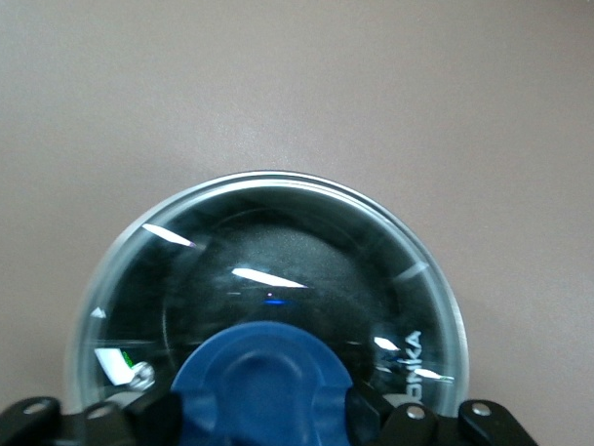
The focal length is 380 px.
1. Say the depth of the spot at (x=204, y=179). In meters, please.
0.255 m
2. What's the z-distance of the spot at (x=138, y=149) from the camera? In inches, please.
10.0 in
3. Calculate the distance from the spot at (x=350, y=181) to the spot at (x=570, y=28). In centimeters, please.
19.1 cm
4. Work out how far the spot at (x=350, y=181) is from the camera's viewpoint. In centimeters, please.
25.8 cm
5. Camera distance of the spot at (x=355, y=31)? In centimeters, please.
26.3 cm
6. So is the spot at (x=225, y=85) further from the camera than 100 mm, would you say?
yes
